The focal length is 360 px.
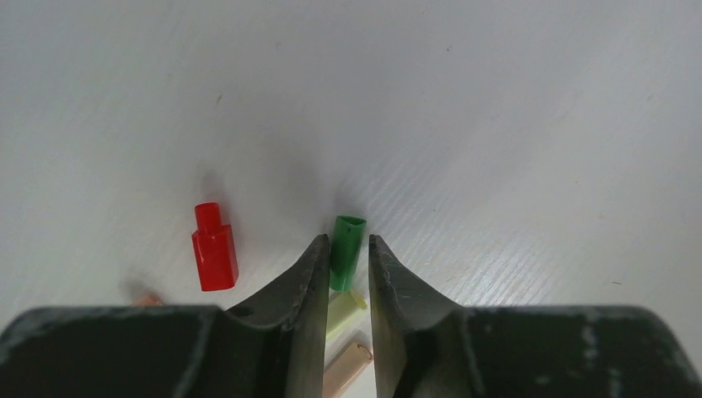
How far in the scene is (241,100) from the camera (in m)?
0.135

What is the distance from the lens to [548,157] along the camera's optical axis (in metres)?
0.155

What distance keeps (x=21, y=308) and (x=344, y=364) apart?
0.137 meters

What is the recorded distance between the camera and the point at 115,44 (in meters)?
0.126

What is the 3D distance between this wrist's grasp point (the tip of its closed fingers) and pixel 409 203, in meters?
0.031

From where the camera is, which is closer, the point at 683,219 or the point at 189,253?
the point at 189,253

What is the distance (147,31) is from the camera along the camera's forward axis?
126 millimetres

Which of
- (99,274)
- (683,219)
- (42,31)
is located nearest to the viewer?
(42,31)

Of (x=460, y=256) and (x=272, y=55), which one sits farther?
(x=460, y=256)

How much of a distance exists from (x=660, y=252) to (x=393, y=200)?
0.456 ft

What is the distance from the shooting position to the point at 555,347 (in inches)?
1.27

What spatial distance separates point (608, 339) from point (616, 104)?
160 millimetres

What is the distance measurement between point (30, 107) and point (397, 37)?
13.7cm

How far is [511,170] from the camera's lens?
0.155m

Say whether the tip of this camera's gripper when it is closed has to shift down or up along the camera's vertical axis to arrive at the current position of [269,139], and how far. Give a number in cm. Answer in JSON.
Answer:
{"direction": "up", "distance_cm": 4.1}

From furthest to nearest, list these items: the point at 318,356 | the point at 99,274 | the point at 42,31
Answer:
the point at 99,274
the point at 42,31
the point at 318,356

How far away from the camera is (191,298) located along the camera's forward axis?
5.97 inches

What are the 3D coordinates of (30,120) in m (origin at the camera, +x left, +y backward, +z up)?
(0.118, -0.128, 0.029)

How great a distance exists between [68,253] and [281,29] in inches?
4.80

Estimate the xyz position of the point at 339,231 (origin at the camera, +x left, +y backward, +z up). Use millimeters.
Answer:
(5, -147, -13)

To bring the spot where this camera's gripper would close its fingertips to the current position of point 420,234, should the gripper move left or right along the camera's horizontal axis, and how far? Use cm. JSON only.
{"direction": "right", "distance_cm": 3.1}

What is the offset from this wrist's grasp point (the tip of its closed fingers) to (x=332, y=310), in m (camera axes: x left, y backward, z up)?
(0.007, -0.005, -0.030)

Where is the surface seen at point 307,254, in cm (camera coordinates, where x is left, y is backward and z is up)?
(1.5, -11.7, -1.8)

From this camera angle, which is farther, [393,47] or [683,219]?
[683,219]

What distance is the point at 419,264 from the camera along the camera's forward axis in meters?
0.160

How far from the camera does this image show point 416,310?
0.241 feet
